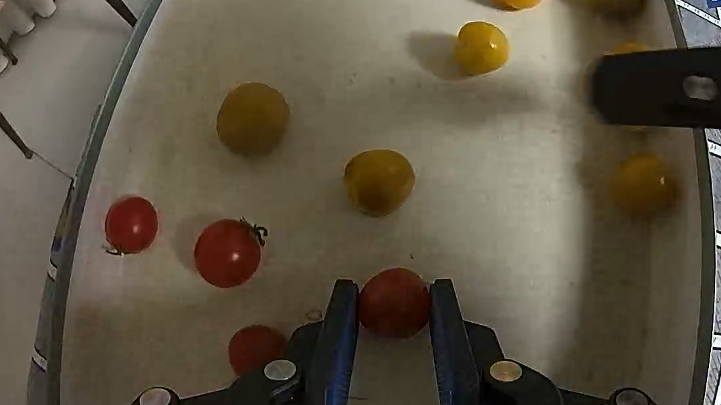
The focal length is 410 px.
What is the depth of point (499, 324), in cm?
12.7
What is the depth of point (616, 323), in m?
0.13
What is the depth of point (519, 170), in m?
0.14
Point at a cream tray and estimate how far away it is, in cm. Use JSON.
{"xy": [324, 11], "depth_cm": 16.4}
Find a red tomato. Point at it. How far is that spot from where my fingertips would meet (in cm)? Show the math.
Where the fingertips would meet: at (393, 292), depth: about 13.1 cm
Red tomato: at (394, 303), depth: about 11.3 cm
Forward = object depth - fingertip depth = 11.3 - 13.1 = -1.8 cm
Right of the fingertips: about 0.0 cm
Down from the fingertips: about -0.2 cm
Total distance = sqrt(forward^2 + right^2 + down^2) = sqrt((-1.8)^2 + 0.0^2 + (-0.2)^2) = 1.8 cm
